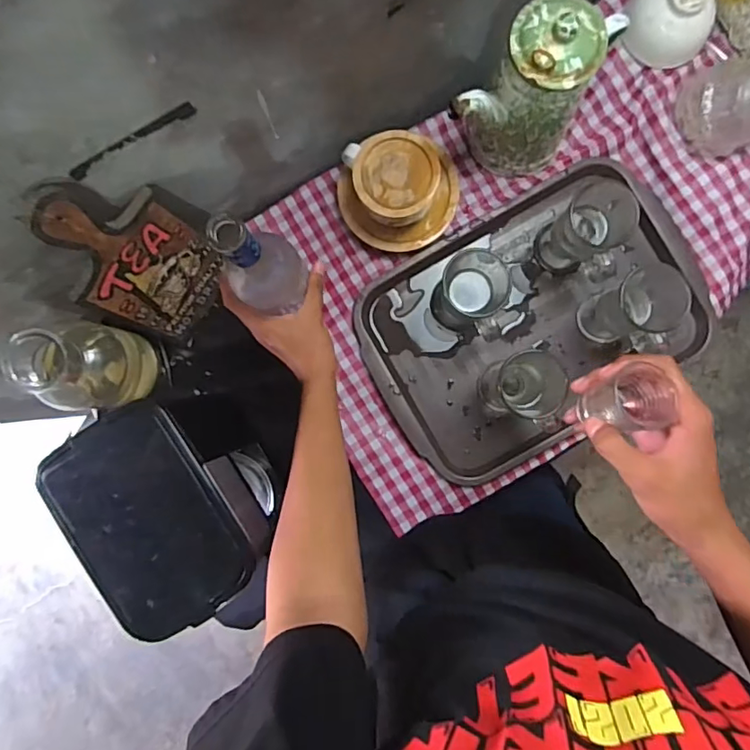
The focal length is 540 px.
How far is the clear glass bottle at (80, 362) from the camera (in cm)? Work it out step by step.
Edge pixels: (0, 368), (160, 368)
Real size ~ 18.7 cm
Size in pixels = 160 - 0 = 160 px
Distance = focal length * real size / size in pixels = 540 * 18.7 / 160 = 63.1 cm
